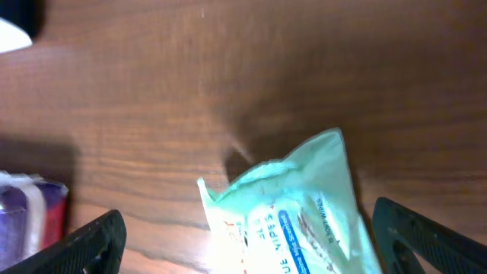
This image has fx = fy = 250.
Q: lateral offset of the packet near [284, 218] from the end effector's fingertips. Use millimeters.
Something like 20 mm right.
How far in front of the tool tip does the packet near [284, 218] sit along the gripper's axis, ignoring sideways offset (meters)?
Around 0.015 m forward.
